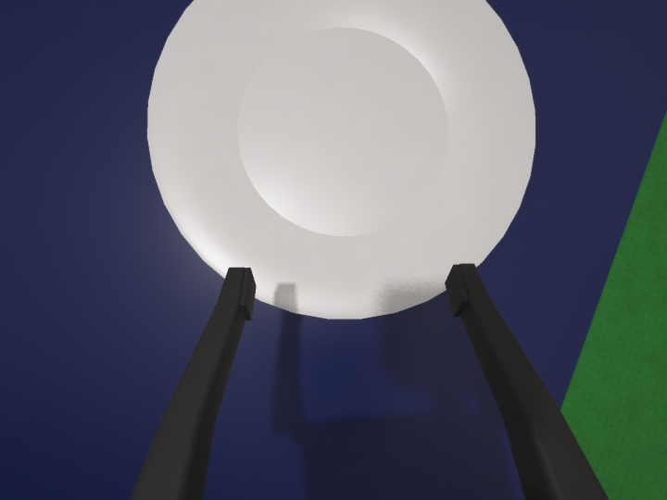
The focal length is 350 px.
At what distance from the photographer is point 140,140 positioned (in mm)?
213

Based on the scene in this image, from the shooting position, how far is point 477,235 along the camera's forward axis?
0.673 feet

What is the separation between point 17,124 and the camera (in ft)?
0.692

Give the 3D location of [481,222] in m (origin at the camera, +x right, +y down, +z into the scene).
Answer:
(0.086, -0.016, 0.206)

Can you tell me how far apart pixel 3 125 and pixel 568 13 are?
356 millimetres

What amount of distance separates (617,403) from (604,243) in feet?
3.672

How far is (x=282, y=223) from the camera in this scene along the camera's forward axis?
0.687ft

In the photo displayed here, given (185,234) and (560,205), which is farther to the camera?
(560,205)

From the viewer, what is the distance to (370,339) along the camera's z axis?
0.215m

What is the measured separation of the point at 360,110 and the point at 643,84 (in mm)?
184

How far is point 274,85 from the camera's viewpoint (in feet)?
0.700

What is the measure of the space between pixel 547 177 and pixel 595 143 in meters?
0.039

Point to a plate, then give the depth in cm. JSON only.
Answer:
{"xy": [342, 144], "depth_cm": 21.4}

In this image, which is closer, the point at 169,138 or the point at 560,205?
the point at 169,138

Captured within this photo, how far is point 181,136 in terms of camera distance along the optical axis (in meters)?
0.202

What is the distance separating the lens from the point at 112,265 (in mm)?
210

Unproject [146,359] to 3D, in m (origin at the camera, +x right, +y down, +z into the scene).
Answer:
(-0.111, 0.065, 0.209)
